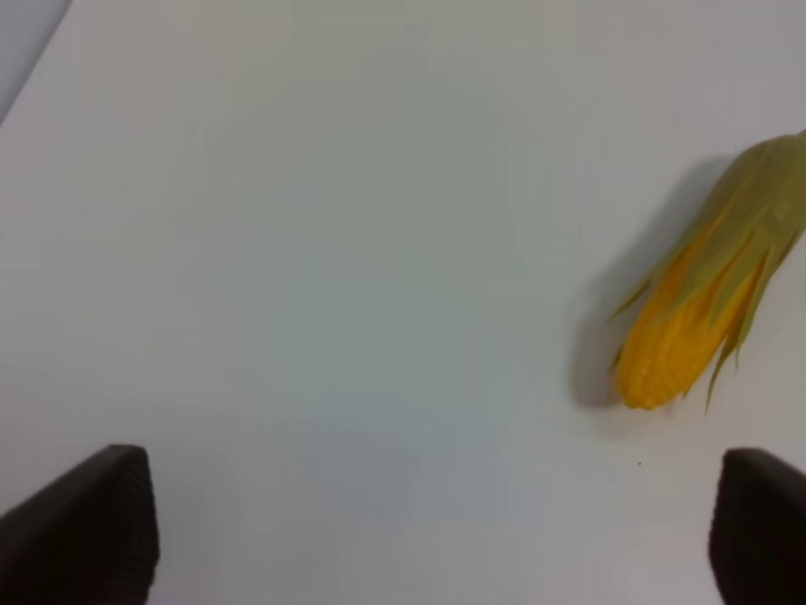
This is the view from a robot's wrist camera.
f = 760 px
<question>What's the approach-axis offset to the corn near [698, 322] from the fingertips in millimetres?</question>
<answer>218</answer>
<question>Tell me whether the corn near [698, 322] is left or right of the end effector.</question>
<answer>right</answer>
